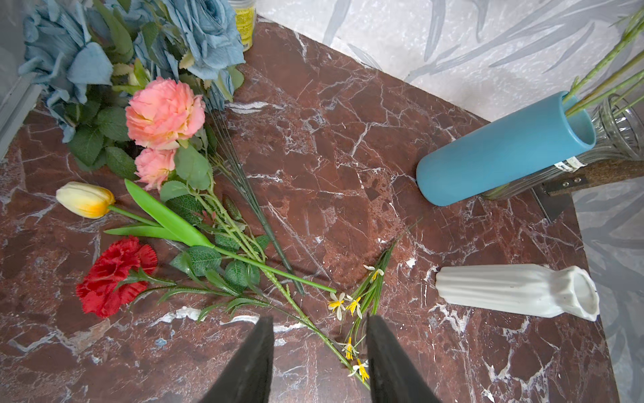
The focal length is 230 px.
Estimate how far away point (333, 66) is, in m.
0.446
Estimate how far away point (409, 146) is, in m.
0.464
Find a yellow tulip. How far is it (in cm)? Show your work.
Pixel: (86, 199)
Edges: (80, 215), (88, 184)
Size in the image = √((88 - 80)² + (215 - 184)²) = 32 px
True size ≈ 3.2 cm
Depth = focal length × true size / size in the image = 230 × 3.2 / 32 = 23.0 cm
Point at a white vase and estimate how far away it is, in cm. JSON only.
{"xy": [517, 288], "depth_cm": 28.4}
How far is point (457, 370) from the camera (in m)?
0.373
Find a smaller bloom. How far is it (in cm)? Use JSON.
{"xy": [336, 304], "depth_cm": 31.4}
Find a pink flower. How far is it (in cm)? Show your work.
Pixel: (164, 112)
Edges: (135, 142), (190, 88)
Size in the image = √((190 - 135)² + (142 - 88)²) = 77 px
True size ≈ 7.2 cm
Depth = focal length × true size / size in the image = 230 × 7.2 / 77 = 21.5 cm
